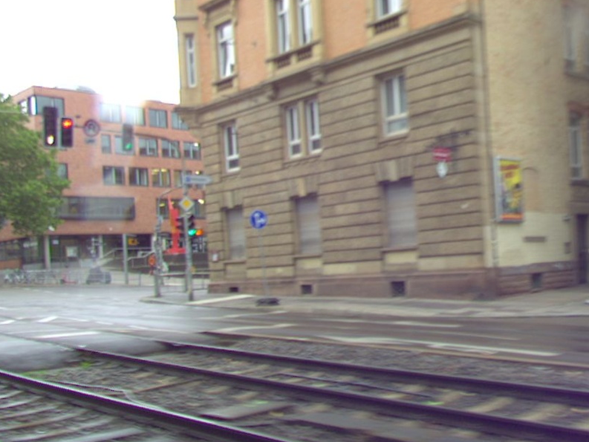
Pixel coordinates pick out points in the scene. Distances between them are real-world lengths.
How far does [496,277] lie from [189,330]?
28.4ft

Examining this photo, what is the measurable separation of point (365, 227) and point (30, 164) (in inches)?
1871

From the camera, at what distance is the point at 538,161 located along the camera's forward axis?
22307mm

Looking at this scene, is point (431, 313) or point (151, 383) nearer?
point (151, 383)

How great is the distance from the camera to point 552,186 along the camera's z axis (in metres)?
22.7

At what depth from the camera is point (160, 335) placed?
16809 millimetres

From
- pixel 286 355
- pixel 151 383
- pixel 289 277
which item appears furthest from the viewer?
pixel 289 277

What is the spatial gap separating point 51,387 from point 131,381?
1041 mm

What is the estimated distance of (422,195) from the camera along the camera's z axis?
2199 centimetres

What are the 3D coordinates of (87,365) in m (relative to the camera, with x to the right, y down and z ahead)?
(-3.14, 2.18, 11.90)

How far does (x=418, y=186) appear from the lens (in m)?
22.1

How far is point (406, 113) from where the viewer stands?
23482 millimetres

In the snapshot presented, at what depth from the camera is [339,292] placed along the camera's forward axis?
24.7 meters

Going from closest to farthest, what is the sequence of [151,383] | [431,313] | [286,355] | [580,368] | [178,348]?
[580,368]
[151,383]
[286,355]
[178,348]
[431,313]

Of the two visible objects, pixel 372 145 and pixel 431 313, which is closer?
pixel 431 313

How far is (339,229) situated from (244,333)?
8923mm

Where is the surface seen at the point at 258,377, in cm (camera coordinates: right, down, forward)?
(-50, 222, 1089)

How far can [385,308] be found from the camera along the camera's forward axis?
69.5 ft

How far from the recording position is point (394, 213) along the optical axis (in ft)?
76.6

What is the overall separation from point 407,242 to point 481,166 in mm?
3686

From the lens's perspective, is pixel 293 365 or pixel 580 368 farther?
pixel 293 365

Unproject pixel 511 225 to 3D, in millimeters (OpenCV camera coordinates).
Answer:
(6307, 113, 20881)

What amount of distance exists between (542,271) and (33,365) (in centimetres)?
1505
